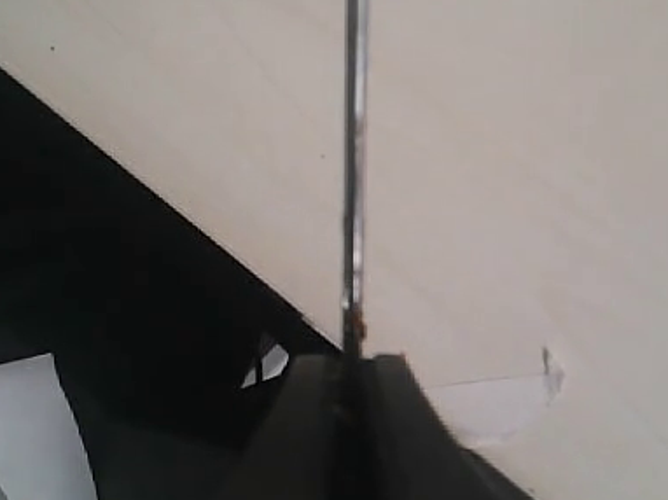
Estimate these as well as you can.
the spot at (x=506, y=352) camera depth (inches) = 9.6
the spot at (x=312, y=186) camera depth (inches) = 9.6
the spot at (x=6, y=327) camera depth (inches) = 15.6
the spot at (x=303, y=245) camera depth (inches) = 9.9
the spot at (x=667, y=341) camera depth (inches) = 9.0
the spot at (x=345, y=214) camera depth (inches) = 9.6
